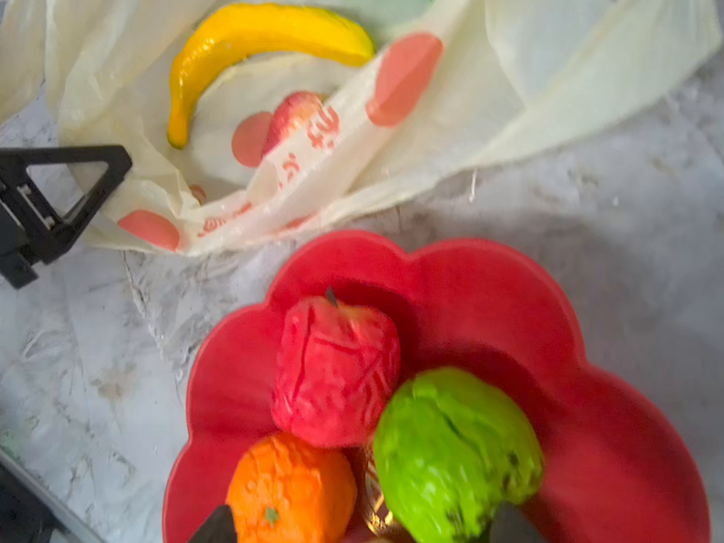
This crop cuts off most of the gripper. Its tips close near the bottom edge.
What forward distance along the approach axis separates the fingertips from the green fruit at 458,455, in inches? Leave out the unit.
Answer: 1.9
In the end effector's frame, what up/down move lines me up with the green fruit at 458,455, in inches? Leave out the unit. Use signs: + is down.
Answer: 1.2
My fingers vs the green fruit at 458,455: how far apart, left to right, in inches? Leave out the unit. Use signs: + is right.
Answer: 1.3
